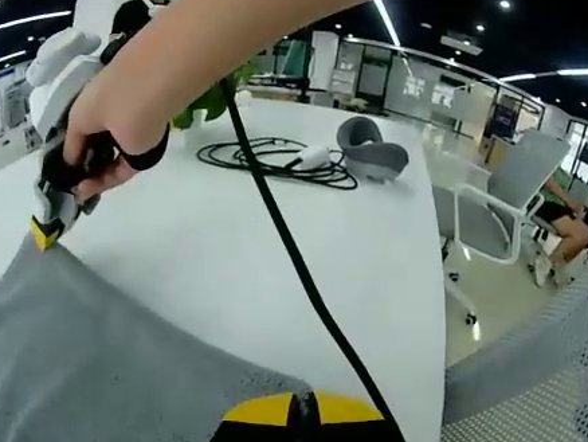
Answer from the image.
What's the distance from my viewpoint to pixel column 134, row 309? A rough figure will do.
198 millimetres.
Is pixel column 536, row 137 less than 510 millimetres out from the lens? Reply YES or NO.
NO.
From pixel column 269, row 327, how far is pixel column 141, row 324? A rough figure will do.
101 millimetres.
